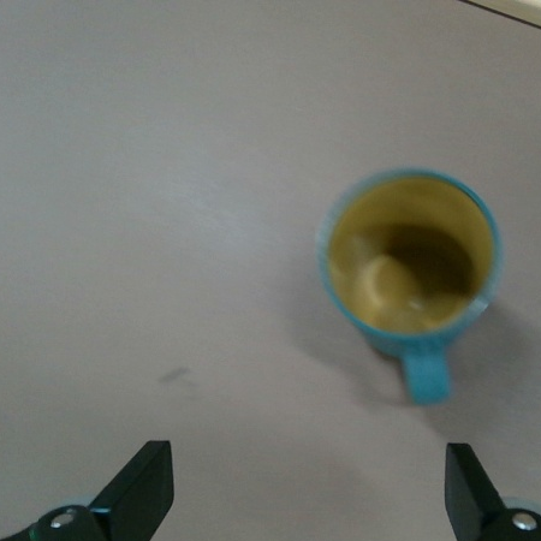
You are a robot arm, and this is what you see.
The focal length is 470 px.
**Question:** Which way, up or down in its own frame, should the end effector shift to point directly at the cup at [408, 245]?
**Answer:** up

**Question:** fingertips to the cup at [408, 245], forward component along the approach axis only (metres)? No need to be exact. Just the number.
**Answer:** 0.14

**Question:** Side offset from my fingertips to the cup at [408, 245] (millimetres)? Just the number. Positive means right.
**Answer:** 55

